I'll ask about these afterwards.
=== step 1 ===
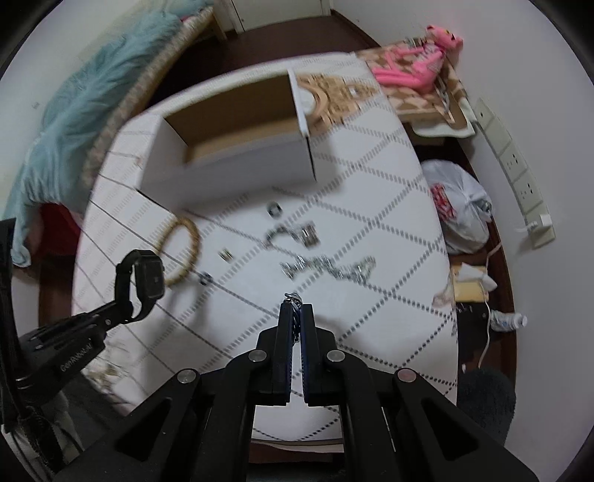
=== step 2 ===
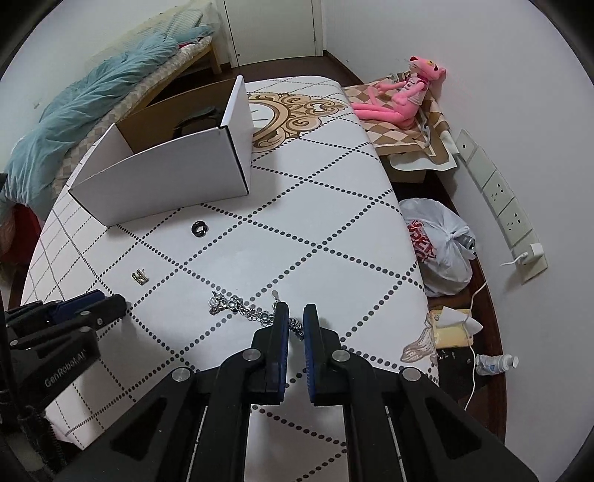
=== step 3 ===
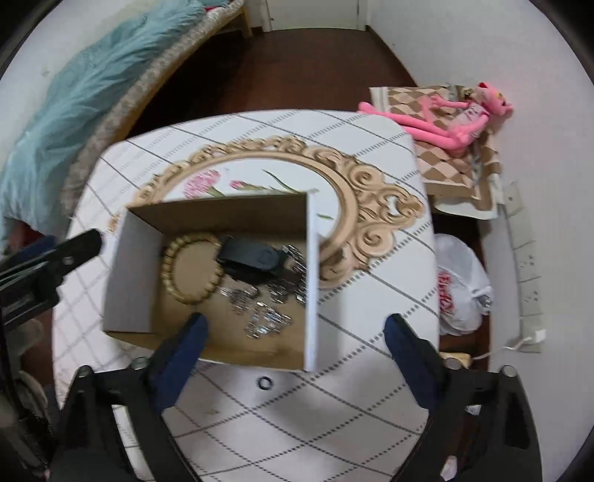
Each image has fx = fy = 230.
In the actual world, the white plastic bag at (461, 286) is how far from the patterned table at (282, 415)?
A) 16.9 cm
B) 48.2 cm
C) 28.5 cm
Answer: B) 48.2 cm
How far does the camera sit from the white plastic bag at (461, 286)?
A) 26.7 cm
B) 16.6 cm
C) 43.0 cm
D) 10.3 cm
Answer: C) 43.0 cm
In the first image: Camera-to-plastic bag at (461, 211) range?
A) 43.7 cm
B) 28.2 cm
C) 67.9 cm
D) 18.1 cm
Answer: A) 43.7 cm
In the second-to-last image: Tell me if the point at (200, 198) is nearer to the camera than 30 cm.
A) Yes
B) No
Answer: A) Yes
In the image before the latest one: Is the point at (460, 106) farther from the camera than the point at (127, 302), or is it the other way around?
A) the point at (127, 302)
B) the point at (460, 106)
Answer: B) the point at (460, 106)
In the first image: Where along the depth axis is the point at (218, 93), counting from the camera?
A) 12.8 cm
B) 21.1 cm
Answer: B) 21.1 cm
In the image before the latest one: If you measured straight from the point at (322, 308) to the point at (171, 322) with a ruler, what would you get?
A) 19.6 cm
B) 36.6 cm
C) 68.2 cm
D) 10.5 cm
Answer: D) 10.5 cm
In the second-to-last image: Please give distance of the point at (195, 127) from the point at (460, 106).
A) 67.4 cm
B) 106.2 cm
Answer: A) 67.4 cm
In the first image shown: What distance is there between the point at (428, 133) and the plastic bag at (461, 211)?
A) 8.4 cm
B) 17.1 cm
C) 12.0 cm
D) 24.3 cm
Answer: D) 24.3 cm
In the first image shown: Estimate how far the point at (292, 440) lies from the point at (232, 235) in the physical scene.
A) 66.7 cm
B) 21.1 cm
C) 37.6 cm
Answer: B) 21.1 cm
